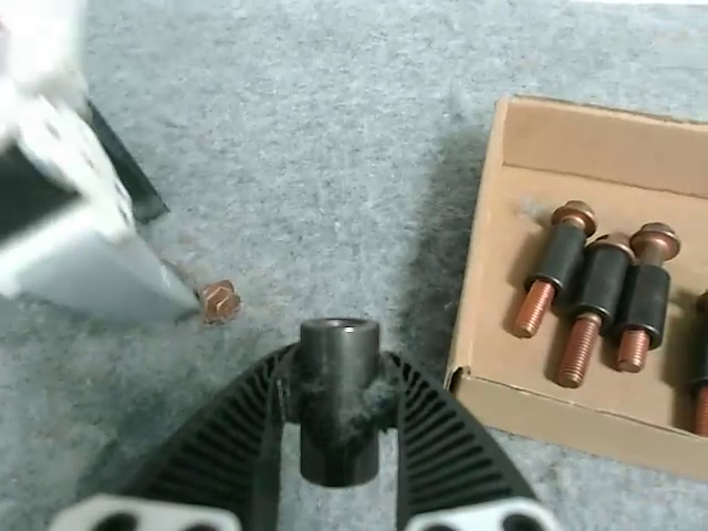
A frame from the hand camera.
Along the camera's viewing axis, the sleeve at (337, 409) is 10.6 centimeters out.
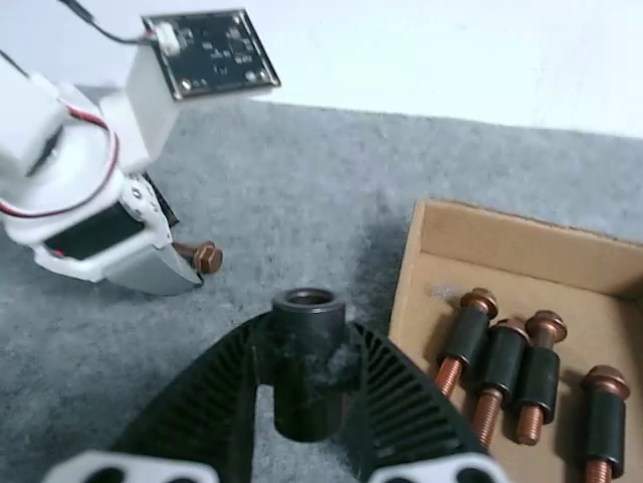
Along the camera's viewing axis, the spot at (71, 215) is 17.1 centimeters out.
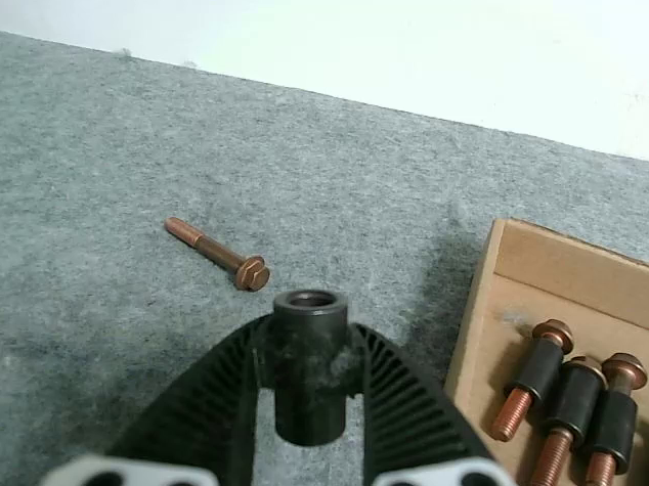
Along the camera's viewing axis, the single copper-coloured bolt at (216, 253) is 25.5 centimeters out.
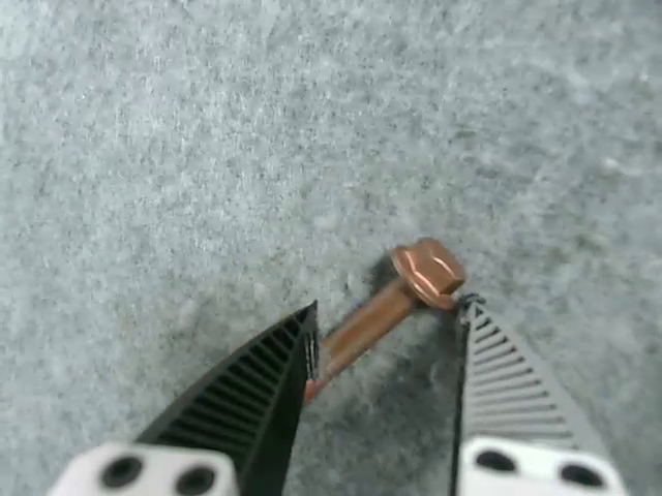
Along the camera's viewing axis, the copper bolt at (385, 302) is 12.0 centimeters out.
